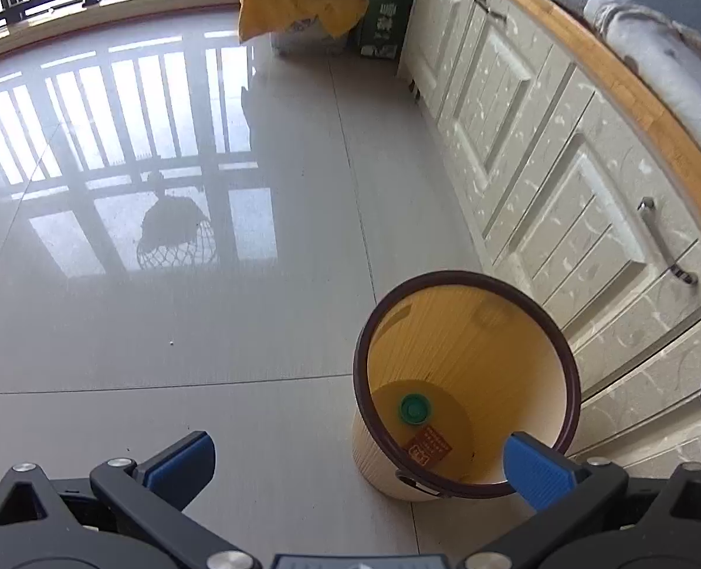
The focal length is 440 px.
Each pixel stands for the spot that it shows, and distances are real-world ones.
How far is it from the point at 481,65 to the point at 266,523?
83.7 centimetres

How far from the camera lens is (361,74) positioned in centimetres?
118.7

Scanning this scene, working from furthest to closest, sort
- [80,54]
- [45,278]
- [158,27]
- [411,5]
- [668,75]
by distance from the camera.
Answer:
[158,27] → [80,54] → [411,5] → [45,278] → [668,75]

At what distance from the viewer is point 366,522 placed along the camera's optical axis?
21.54 inches

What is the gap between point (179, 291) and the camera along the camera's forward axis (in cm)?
72.2

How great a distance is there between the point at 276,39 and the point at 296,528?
1237 mm

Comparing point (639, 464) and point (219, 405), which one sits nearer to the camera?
point (639, 464)

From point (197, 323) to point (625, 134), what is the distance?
66.9 cm

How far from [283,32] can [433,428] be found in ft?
3.602

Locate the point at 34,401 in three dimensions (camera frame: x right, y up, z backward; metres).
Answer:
(-0.533, -0.178, -0.574)

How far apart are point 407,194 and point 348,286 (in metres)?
0.276

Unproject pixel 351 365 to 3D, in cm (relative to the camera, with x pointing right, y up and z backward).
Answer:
(0.1, -12.8, -68.2)

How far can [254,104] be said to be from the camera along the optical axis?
1.052 metres

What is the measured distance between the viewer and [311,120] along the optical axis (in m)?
1.029

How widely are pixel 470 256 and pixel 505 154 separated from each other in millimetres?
237

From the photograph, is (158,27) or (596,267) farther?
(158,27)

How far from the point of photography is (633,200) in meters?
0.394

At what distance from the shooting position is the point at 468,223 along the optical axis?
852mm

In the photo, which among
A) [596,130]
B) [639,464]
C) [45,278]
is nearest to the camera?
[639,464]

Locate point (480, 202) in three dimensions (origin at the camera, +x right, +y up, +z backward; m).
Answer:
(0.236, 0.155, -0.773)

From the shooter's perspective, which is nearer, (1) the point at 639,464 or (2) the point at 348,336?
(1) the point at 639,464

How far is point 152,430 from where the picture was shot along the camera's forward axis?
22.93 inches

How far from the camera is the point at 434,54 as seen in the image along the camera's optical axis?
909mm
